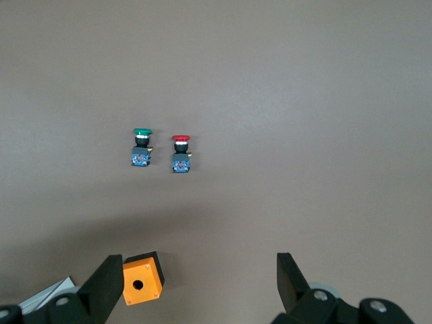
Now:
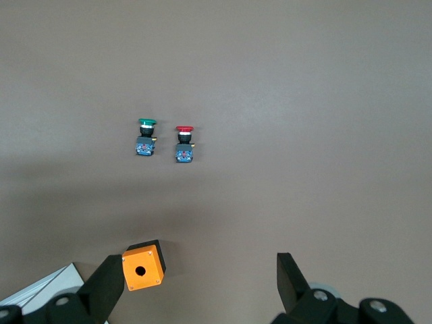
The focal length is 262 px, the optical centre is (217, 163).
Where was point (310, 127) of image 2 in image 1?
[310, 134]
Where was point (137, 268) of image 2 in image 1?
[134, 282]
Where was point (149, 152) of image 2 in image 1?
[145, 163]
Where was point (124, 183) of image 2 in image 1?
[120, 195]
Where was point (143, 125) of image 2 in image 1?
[138, 135]
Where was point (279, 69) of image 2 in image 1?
[277, 75]
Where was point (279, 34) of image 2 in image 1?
[276, 38]
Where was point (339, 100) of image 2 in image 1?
[339, 105]
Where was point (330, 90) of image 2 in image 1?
[330, 96]
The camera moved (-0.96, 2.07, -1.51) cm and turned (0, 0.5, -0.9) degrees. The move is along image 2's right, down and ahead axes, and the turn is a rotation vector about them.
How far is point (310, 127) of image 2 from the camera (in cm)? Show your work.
Match in image 1: (310, 134)
Lens distortion: small
Without the rotation = (310, 134) rotated by (0, -0.5, 0.9) degrees = (308, 136)
Disparity in y = 136 - 127 = 9 px, too small to triangulate
Estimated depth ~ 58.5 cm
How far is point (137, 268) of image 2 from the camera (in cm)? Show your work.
Match in image 1: (134, 282)
Lens distortion: small
Without the rotation = (134, 282) rotated by (0, -0.5, 0.9) degrees = (130, 281)
Disparity in y = 281 - 268 = 13 px
Pixels from centre = 281 - 163 = 118 px
Depth = (focal length * move down - pixels from centre * move ahead) / disparity = (262 * 2.07 - 118 * (-1.51)) / 13 = (542.34 - (-178.18)) / 13 = 720.52 / 13 = 55.4 cm
